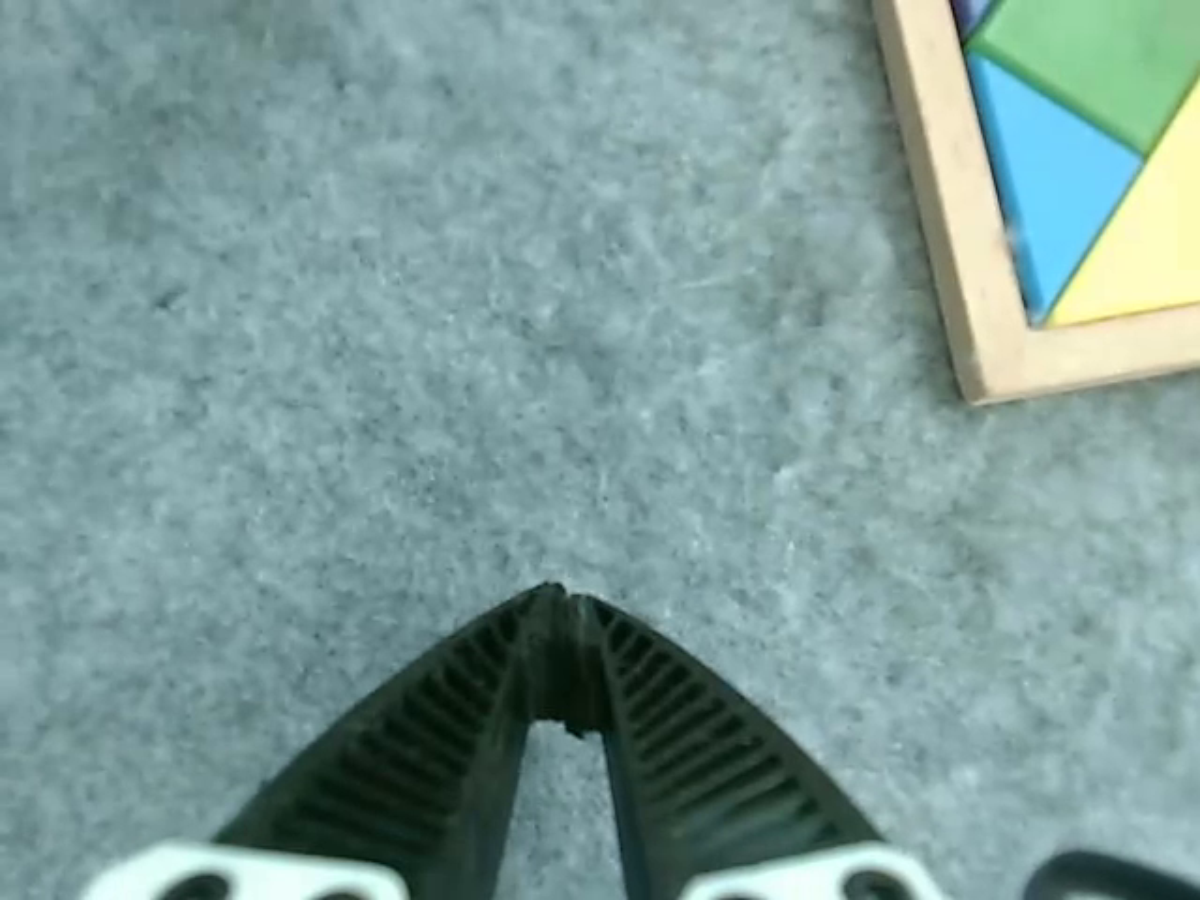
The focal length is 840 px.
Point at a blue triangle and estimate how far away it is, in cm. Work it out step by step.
Position in the image: (1064, 173)
Edge pixels: (999, 189), (1134, 155)
Size in pixels = √((1134 − 999)² + (189 − 155)²) = 139 px
True size ≈ 2.4 cm
Depth = focal length × true size ÷ size in pixels = 840 × 2.4 ÷ 139 = 14.5 cm
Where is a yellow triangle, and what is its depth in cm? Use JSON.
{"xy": [1139, 267], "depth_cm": 13.7}
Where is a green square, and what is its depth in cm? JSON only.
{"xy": [1118, 60], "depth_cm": 14.1}
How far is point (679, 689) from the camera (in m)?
0.102
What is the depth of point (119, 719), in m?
0.127
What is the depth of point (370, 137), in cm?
14.2
